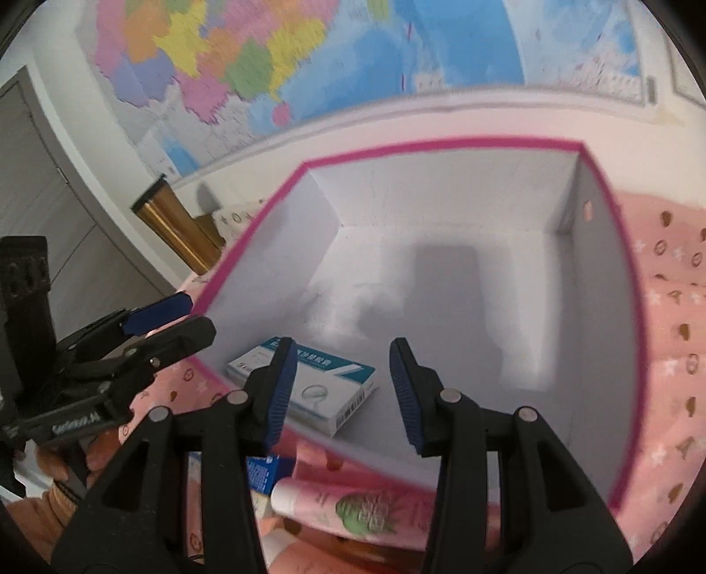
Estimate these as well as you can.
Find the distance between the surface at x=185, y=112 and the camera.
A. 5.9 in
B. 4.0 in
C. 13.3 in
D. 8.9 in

C

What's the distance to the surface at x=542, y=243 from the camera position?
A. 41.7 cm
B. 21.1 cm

B

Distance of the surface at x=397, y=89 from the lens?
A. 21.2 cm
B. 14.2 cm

A

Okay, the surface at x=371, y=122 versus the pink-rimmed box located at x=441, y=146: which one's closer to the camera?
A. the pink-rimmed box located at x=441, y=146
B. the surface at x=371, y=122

A

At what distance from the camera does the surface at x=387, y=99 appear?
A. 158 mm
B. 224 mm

B

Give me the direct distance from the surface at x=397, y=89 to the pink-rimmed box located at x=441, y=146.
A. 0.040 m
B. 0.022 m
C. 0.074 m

C

